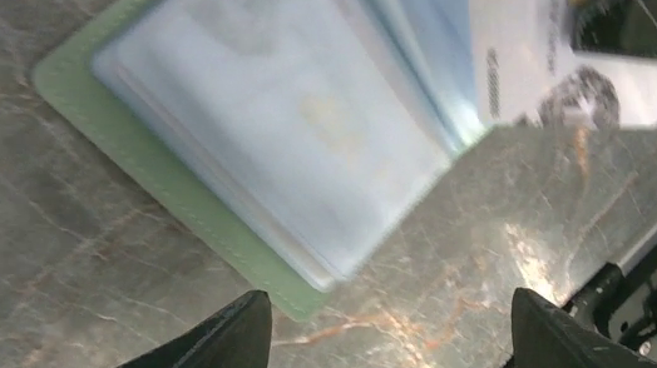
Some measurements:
* **the white credit card at [548, 84] sideways correction (inches):** 2 right
